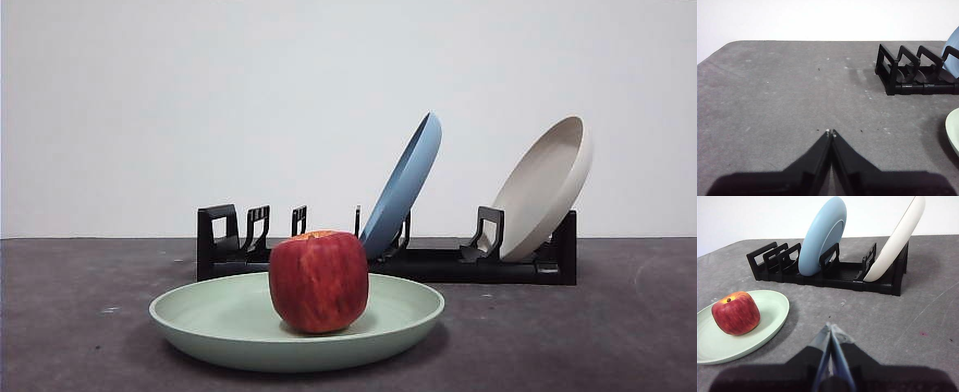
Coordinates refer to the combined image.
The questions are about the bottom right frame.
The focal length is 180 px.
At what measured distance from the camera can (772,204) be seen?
840 millimetres

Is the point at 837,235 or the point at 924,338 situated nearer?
the point at 924,338

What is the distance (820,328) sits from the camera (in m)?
0.328

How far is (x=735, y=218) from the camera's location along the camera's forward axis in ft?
3.109

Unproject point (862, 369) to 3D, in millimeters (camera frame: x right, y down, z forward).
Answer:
(10, 24, 59)

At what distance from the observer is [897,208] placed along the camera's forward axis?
662 millimetres

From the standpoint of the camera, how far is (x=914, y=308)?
1.101 feet

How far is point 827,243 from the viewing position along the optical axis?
40.6 centimetres

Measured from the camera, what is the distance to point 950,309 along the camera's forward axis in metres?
0.321

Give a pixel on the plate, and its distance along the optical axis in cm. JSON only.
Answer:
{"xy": [772, 308], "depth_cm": 39.1}

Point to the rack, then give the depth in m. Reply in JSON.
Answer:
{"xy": [836, 276], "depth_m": 0.480}

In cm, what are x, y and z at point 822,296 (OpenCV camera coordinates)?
(-2.0, 0.7, 41.6)

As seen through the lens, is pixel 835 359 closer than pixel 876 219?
Yes

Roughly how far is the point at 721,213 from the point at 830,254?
0.816 m

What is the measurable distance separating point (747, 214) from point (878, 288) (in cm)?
82.5

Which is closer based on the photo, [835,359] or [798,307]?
[835,359]

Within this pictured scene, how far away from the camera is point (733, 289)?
0.504 metres

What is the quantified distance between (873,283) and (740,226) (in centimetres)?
86.8

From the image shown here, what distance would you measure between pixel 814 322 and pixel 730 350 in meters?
0.145

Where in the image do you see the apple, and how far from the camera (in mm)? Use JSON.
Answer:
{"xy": [736, 312], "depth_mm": 300}
